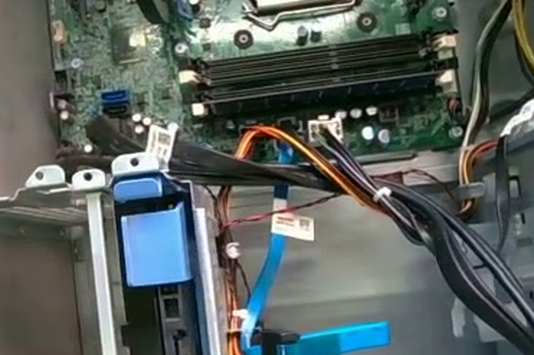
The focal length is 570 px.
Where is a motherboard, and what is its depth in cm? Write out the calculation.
Location: (216, 10)
Endpoints: (51, 20), (451, 20)
Apparent span = 451 − 51 = 400 px
Physical span ≈ 24.4 cm
Depth = focal length × physical span ÷ apparent span = 570 × 24.4 ÷ 400 = 34.8 cm
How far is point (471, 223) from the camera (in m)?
0.326
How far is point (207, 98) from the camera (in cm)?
33.4
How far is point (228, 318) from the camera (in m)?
0.272
